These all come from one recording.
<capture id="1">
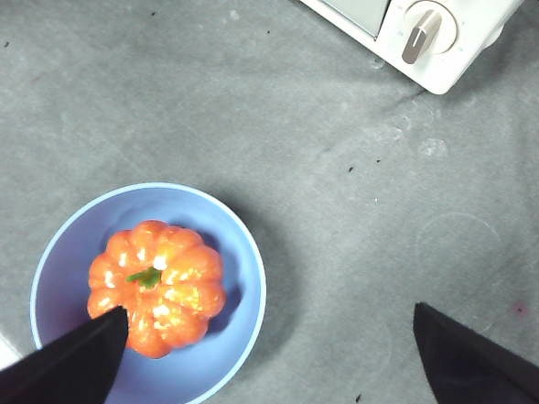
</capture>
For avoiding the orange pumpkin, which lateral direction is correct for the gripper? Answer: right
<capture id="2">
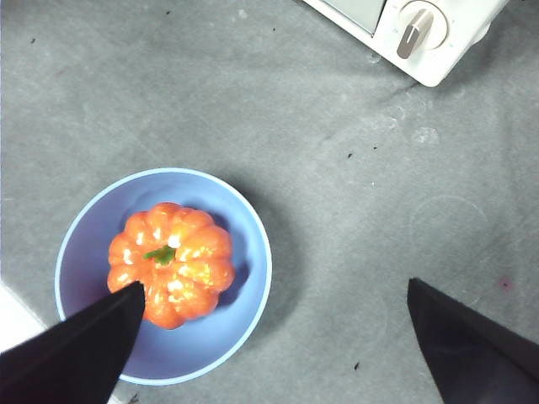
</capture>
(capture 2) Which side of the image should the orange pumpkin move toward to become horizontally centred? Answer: right
